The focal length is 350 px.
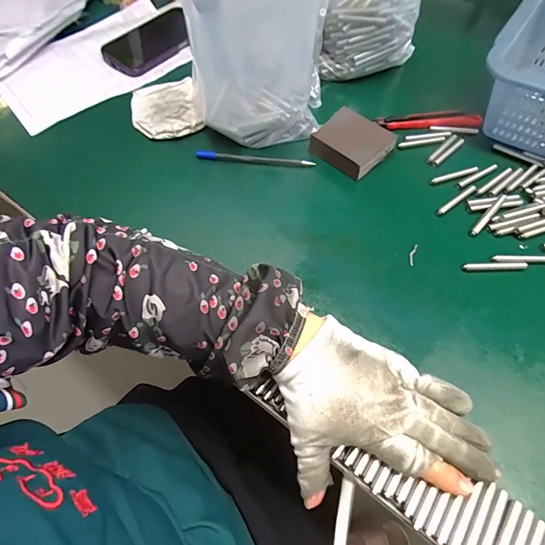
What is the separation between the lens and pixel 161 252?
242 millimetres

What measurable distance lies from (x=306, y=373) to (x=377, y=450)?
7.1 centimetres

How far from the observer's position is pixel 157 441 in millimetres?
388

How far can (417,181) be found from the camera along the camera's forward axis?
408mm

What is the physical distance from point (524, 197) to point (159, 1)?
0.709 m

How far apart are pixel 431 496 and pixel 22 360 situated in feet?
0.909

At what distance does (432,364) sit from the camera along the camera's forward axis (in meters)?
0.299

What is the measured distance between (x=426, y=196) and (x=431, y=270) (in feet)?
0.329

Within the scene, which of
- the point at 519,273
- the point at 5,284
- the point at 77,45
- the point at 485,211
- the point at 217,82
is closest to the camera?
the point at 5,284

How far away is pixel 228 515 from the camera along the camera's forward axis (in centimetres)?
35.1

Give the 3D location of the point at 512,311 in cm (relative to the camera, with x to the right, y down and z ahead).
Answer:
(21.8, 3.6, 32.1)

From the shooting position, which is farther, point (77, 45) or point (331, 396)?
point (77, 45)

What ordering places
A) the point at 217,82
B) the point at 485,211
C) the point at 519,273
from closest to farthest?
the point at 519,273 < the point at 485,211 < the point at 217,82

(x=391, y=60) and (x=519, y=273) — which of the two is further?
(x=391, y=60)

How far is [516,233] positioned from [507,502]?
0.246m

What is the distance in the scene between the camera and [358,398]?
0.246m

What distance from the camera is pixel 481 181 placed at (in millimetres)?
399

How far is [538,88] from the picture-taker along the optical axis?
14.28 inches

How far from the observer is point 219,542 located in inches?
12.57

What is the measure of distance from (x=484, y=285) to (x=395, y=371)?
140 millimetres

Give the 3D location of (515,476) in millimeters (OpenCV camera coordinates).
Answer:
(172, 145, 251)

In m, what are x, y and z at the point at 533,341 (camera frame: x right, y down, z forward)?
(0.227, 0.060, 0.306)
